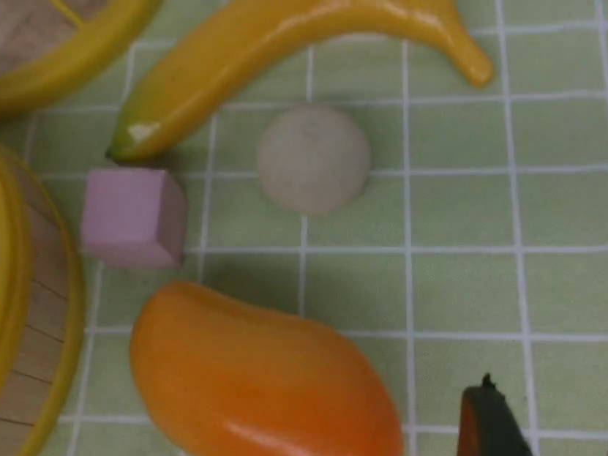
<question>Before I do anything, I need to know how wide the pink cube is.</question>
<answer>4.7 centimetres</answer>
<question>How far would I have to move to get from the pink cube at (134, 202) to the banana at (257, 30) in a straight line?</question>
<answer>10.6 centimetres</answer>
